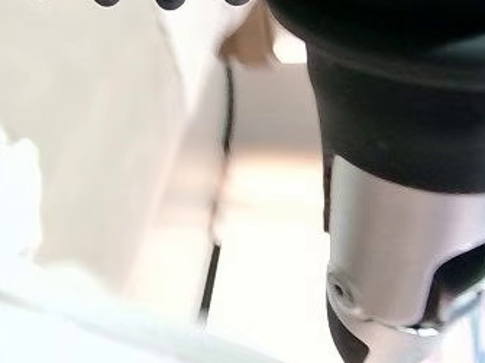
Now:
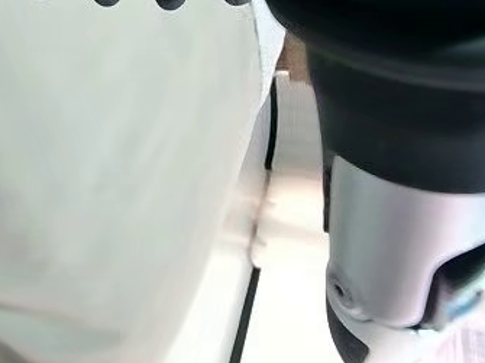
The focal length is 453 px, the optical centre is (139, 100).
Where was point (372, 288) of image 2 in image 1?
on the gripper
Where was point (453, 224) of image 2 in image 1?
on the gripper
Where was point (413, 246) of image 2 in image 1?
on the gripper
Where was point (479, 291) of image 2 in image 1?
on the gripper
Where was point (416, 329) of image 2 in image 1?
on the gripper
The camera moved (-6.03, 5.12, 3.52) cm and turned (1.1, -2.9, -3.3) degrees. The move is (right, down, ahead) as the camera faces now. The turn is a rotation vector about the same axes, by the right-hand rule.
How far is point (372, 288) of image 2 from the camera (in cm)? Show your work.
In image 1: it moves with the camera, so can't triangulate
Estimated depth ≈ 7.2 cm
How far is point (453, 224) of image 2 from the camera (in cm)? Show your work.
In image 1: it moves with the camera, so can't triangulate
Estimated depth ≈ 6.0 cm
